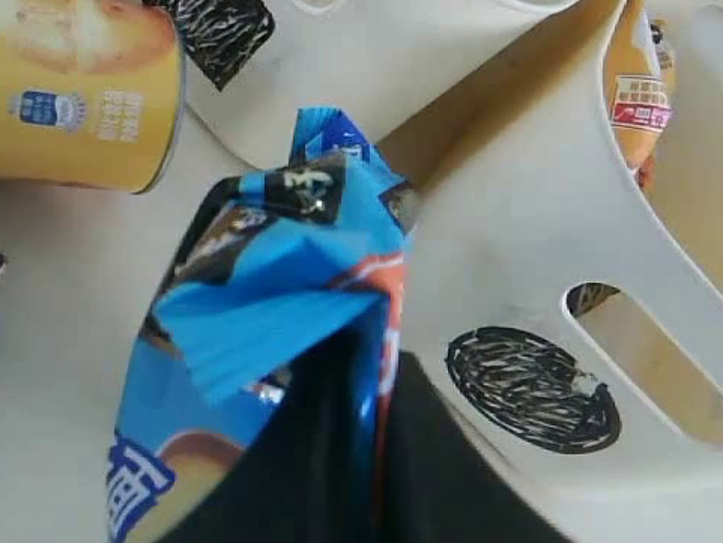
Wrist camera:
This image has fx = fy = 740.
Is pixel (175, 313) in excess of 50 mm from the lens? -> yes
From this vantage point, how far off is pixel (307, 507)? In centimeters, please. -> 7.7 cm
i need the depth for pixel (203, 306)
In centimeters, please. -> 9.4 cm
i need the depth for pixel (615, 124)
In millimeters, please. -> 275 mm
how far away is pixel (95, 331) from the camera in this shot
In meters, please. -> 0.260 m
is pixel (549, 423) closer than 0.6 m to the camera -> yes
